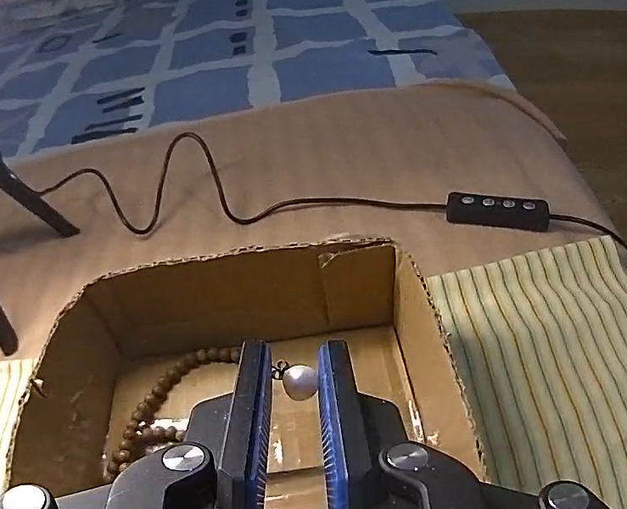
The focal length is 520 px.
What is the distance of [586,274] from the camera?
0.283 m

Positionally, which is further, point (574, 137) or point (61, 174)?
point (574, 137)

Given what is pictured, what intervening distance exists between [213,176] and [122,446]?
24.1cm

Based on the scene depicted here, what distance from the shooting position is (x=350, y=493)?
78 mm

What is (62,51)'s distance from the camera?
75.4 cm

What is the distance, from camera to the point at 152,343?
10.68 inches

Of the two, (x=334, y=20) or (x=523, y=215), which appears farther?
(x=334, y=20)

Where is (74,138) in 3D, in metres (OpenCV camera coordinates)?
(-0.262, -0.125, 0.520)

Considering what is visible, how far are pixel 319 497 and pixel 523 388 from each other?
11.2cm

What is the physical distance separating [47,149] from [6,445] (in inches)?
14.57

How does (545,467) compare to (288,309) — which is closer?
(545,467)

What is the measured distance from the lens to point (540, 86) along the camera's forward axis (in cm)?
108.9

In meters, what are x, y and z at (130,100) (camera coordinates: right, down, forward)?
(-0.214, -0.178, 0.565)

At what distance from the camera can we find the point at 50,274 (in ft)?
1.161

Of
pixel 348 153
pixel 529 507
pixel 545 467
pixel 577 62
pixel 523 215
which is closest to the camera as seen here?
pixel 529 507

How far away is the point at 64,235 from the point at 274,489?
27.3 centimetres

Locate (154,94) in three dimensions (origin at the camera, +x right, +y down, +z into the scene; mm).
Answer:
(-183, -184, 565)

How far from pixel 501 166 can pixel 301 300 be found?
0.207 metres

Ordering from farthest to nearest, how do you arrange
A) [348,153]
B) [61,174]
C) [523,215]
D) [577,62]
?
1. [577,62]
2. [61,174]
3. [348,153]
4. [523,215]

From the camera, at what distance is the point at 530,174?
14.46 inches

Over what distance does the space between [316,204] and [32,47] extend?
764 mm

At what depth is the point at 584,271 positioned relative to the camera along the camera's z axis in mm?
284

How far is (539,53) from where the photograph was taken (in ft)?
4.001
